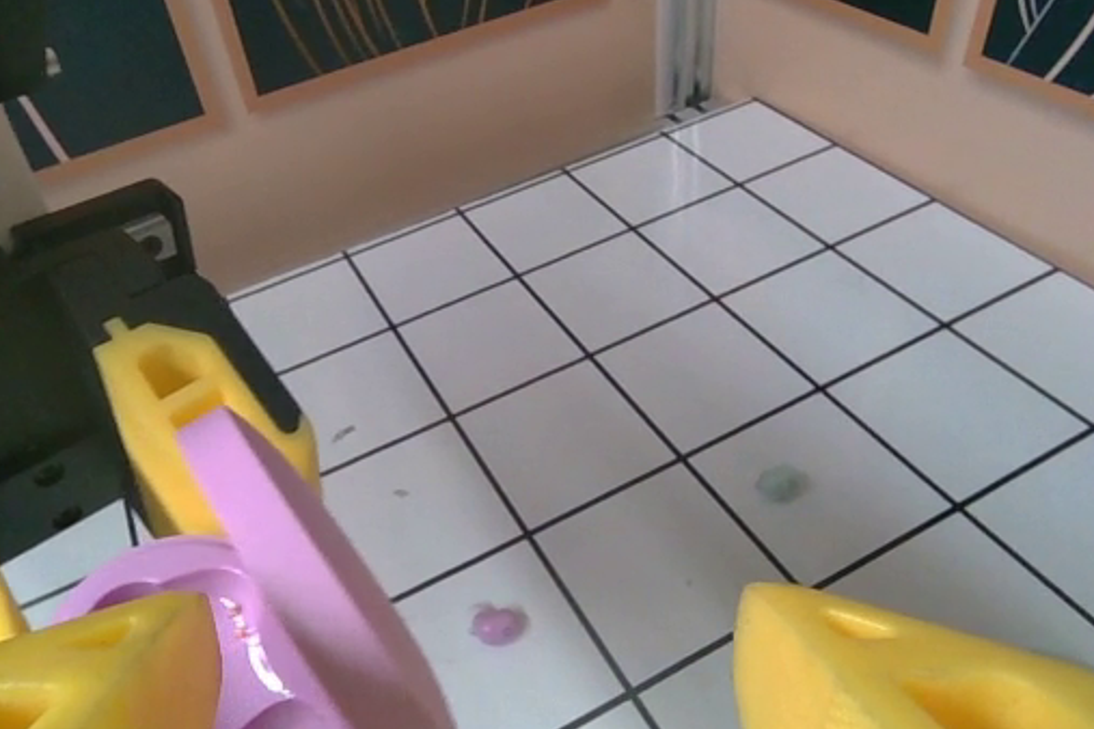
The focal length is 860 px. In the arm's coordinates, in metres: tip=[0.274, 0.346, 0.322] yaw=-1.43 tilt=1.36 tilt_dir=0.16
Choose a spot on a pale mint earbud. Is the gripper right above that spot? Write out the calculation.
Pale mint earbud: pixel (775, 486)
Where the gripper would land: below the image
Error right in the image ≈ 0.137 m
Error up in the image ≈ 0.254 m
Image right, in the arm's axes = (cos(yaw), sin(yaw)) = (cos(-1.43), sin(-1.43)) = (0.140, -0.990)
Image up, in the arm's axes = (-sin(yaw), cos(yaw)) = (0.990, 0.140)
Move = error right × image right + error up × image up = 0.137 × (0.140, -0.990) + 0.254 × (0.990, 0.140) = (0.271, -0.100) m
New position = tip + move = (0.274, 0.346) + (0.271, -0.100) = (0.545, 0.246) m
Length of the move = √(0.271² + (-0.100)²) = 0.289 m
Lined up (within 0.02 m)? 0.289 ≥ 0.02, so no
